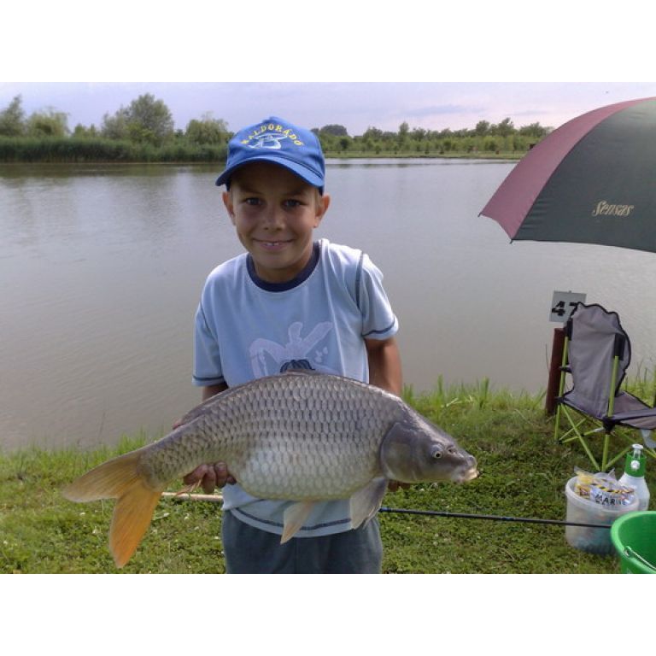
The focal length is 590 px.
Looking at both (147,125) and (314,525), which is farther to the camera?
(147,125)

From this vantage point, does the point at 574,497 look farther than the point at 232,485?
Yes

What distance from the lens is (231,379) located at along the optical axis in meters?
1.24

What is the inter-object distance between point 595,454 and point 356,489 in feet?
7.00

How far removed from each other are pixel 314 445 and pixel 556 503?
1.75m

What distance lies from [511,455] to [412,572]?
3.27 ft

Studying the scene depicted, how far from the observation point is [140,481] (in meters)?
1.09

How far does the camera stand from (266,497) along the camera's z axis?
1.12m

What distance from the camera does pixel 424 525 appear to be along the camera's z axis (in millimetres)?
2256

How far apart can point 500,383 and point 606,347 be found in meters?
1.45

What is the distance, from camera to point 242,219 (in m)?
1.14

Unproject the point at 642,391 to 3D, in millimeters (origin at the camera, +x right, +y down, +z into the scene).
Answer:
(1917, 388, 3566)

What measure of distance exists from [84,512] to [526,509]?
1771mm

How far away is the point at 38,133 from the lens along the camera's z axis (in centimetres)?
1719

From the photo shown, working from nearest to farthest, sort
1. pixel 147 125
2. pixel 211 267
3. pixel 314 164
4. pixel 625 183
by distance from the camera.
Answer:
pixel 314 164 → pixel 625 183 → pixel 211 267 → pixel 147 125

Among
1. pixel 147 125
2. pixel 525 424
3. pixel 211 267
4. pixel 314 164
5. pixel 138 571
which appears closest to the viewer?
pixel 314 164

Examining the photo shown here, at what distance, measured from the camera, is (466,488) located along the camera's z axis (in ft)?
8.29

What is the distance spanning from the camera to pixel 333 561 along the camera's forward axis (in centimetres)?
125

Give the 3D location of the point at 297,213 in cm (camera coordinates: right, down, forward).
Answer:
(-6, -22, 114)

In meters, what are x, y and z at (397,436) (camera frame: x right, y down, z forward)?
(0.13, 0.20, 1.09)

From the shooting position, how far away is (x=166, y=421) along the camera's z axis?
3715 millimetres

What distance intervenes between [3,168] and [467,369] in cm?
1546
